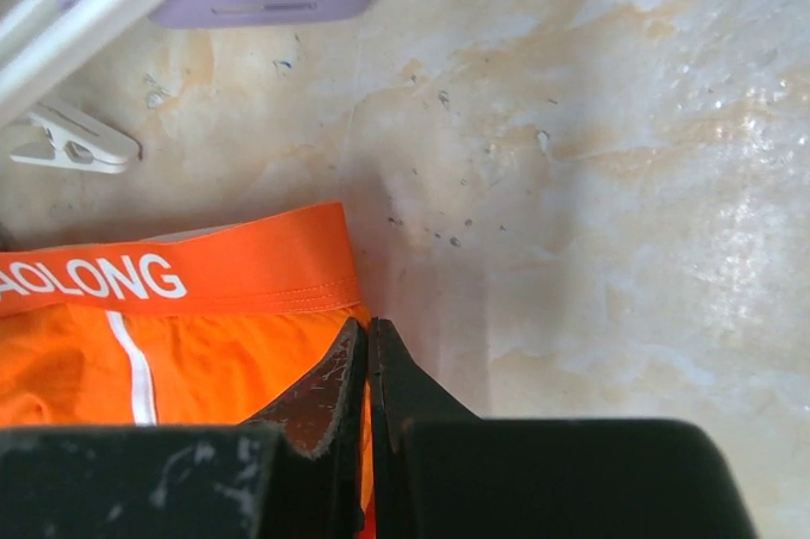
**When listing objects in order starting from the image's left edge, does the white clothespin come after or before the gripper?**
before

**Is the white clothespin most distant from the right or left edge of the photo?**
right

